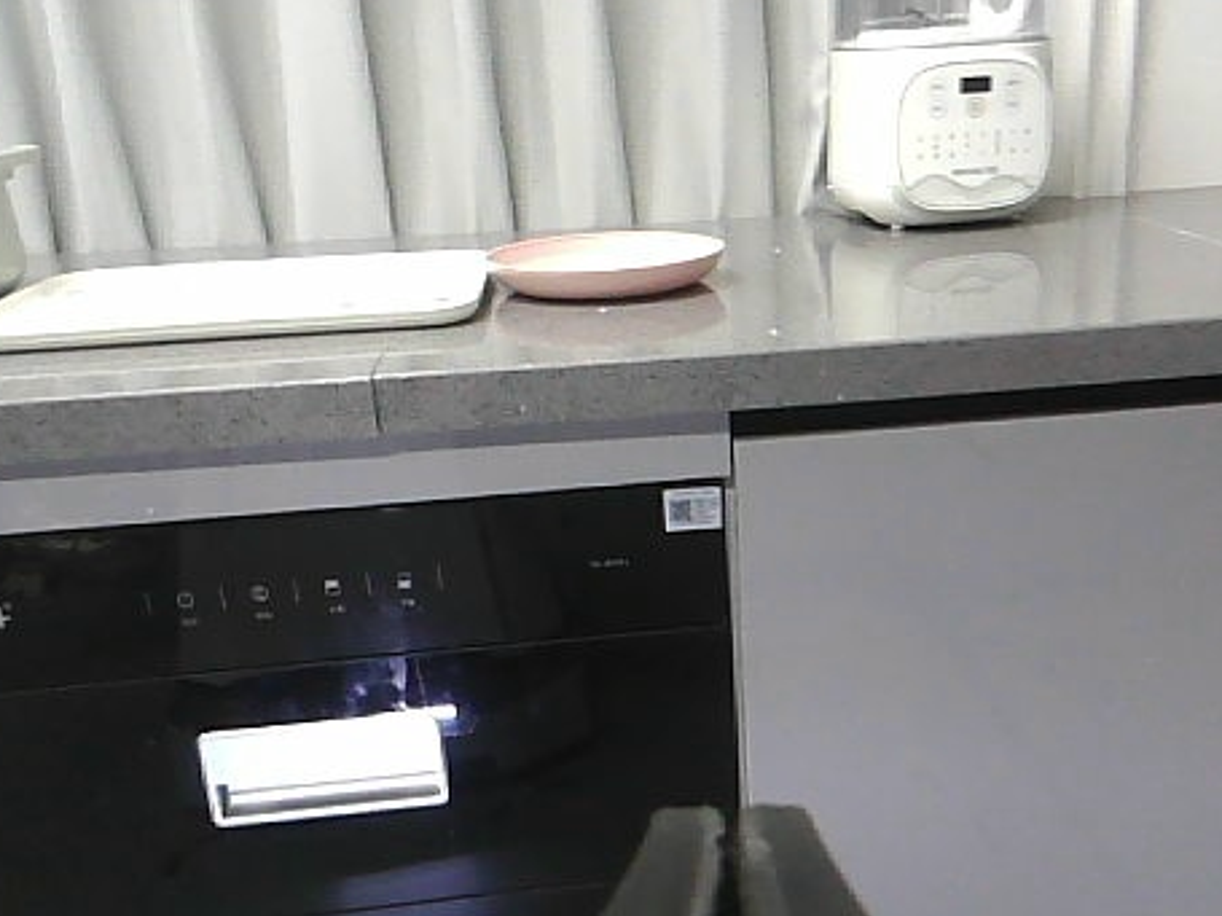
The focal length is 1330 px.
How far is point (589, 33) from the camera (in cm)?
136.1
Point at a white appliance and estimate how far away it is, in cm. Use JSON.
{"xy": [938, 71], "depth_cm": 122.4}
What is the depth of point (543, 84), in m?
1.400
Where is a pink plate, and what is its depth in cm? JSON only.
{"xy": [605, 264], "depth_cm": 107.8}
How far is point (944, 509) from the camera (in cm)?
93.5
